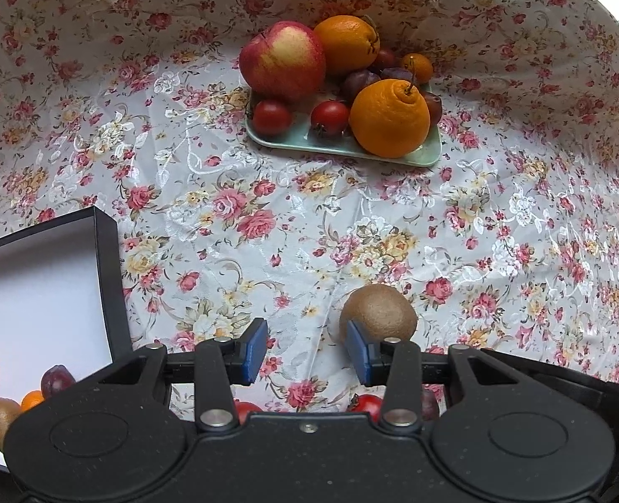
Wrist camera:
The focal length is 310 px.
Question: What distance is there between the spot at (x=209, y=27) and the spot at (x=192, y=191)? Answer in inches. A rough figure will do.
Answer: 8 in.

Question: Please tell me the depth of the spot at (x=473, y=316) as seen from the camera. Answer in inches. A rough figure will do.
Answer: 10 in.

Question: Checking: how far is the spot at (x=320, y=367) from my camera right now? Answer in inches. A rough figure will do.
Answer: 9 in.

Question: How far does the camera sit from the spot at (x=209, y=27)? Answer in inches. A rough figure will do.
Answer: 10 in.

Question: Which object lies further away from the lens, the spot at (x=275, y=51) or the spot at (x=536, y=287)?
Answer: The spot at (x=536, y=287).

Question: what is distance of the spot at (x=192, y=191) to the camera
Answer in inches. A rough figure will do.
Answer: 10 in.

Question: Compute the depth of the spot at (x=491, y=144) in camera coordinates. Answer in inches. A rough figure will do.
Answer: 12 in.

